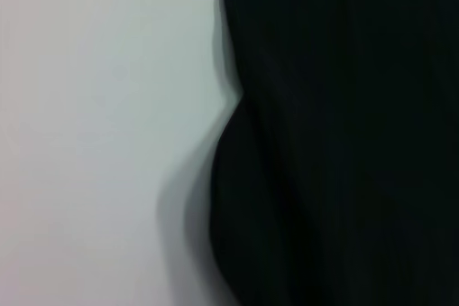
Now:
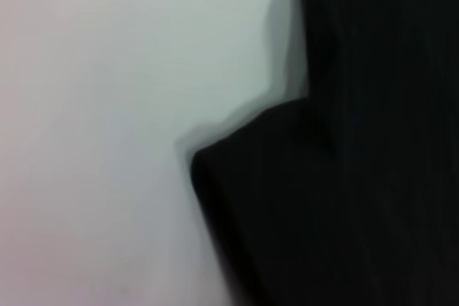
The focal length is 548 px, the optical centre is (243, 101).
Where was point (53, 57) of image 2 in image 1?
[15, 201]
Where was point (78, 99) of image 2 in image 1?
[50, 228]
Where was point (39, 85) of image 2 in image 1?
[10, 233]
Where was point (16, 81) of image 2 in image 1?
out of view
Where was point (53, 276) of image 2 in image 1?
out of view
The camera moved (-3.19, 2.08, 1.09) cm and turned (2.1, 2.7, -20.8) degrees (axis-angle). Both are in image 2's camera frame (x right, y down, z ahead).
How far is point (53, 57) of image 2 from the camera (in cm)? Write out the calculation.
Match in image 1: (15, 201)
Lens distortion: small
With the camera's turn undone = (15, 201) rotated by (-2.1, -2.7, 20.8) degrees = (-42, 129)
Shift in x = -42 - 53 = -95 px
Pixels from centre = -42 - 243 = -285 px
Depth = (focal length · move right - pixels from centre · move ahead) / shift = (548 · (-3.19) - (-285) · 1.09) / (-95) = (-1748.12 - (-310.65)) / (-95) = -1437.47 / (-95) = 15.1 cm
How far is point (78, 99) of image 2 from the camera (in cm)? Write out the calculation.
Match in image 1: (50, 228)
Lens distortion: small
With the camera's turn undone = (50, 228) rotated by (-2.1, -2.7, 20.8) degrees = (-18, 168)
Shift in x = -18 - 78 = -96 px
Pixels from centre = -18 - 243 = -261 px
Depth = (focal length · move right - pixels from centre · move ahead) / shift = (548 · (-3.19) - (-261) · 1.09) / (-96) = (-1748.12 - (-284.49)) / (-96) = -1463.63 / (-96) = 15.2 cm
